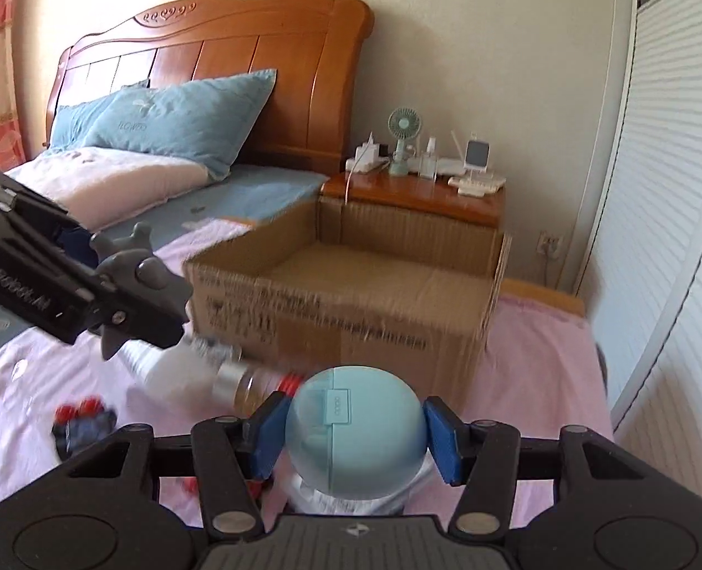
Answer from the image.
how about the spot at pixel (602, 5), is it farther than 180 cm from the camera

no

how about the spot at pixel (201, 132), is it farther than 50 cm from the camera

yes

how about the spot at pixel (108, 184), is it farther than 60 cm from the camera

yes

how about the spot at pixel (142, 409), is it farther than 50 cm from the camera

no

